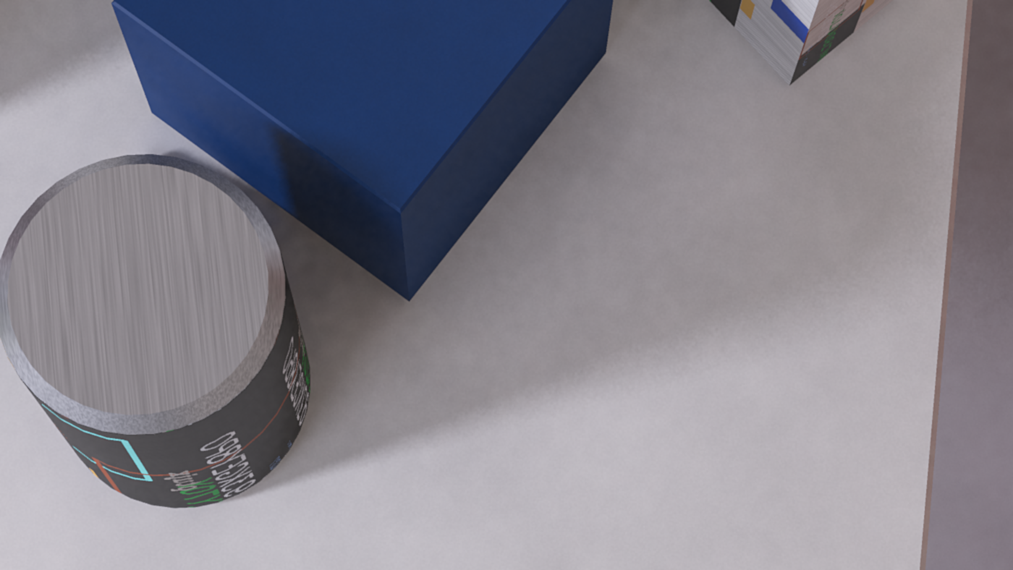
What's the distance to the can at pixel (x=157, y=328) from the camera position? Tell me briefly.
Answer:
It's roughly 642 millimeters from the lens.
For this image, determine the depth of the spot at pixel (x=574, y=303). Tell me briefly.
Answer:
I'd estimate 760 millimeters.
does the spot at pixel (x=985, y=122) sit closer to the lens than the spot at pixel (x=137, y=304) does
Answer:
No
